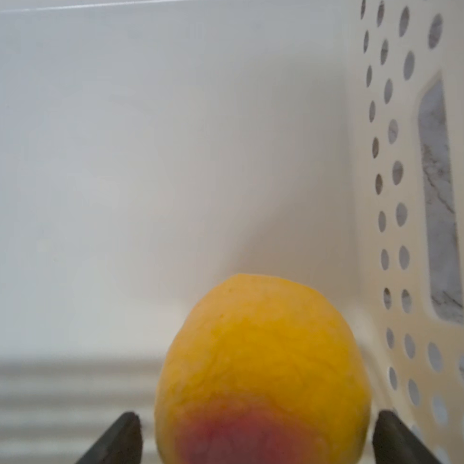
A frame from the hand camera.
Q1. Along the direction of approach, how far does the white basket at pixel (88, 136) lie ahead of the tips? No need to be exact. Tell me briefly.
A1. About 0.10 m.

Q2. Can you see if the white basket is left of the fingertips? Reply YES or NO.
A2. YES.

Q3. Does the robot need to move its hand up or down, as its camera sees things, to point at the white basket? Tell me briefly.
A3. In the picture, up.

